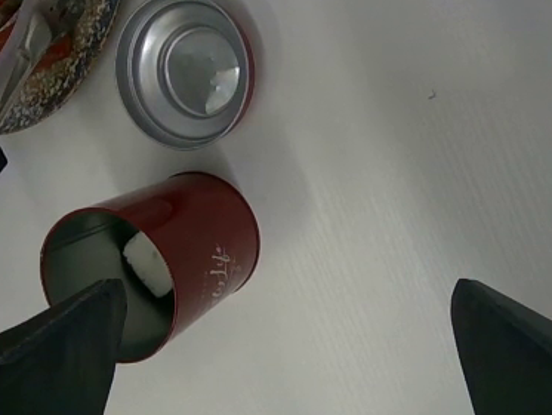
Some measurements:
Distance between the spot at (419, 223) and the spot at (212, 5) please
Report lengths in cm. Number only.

16.8

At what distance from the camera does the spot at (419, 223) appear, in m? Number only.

0.326

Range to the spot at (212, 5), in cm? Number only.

32.3

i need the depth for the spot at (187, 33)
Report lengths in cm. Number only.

35.2

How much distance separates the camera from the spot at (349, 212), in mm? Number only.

340

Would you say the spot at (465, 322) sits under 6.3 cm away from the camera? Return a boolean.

False

